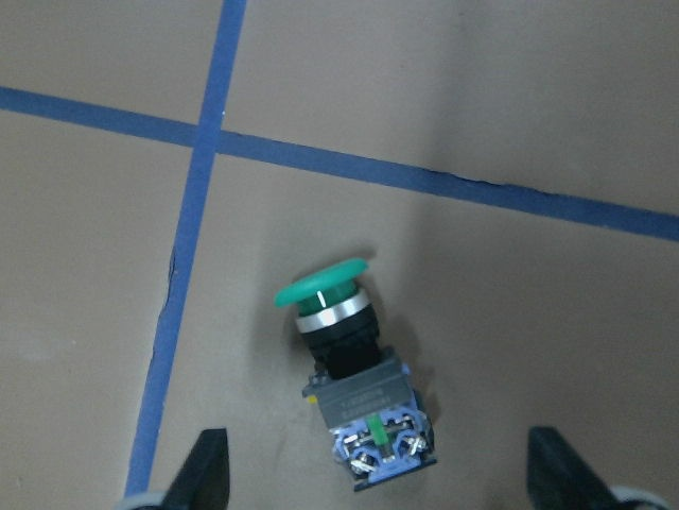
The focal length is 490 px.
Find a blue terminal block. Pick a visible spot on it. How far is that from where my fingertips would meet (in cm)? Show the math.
Where the fingertips would meet: at (380, 433), depth ≈ 16.0 cm
Blue terminal block: at (373, 413), depth ≈ 17.5 cm
Ahead = object depth - fingertip depth = 17.5 - 16.0 = 1.5 cm
Right of the fingertips ≈ -0.1 cm
Down from the fingertips ≈ -0.2 cm
Distance = sqrt(ahead^2 + right^2 + down^2) = sqrt(1.5^2 + (-0.1)^2 + (-0.2)^2) = 1.5 cm
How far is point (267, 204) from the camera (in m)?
0.208
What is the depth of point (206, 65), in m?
0.211
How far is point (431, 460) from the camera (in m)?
0.175
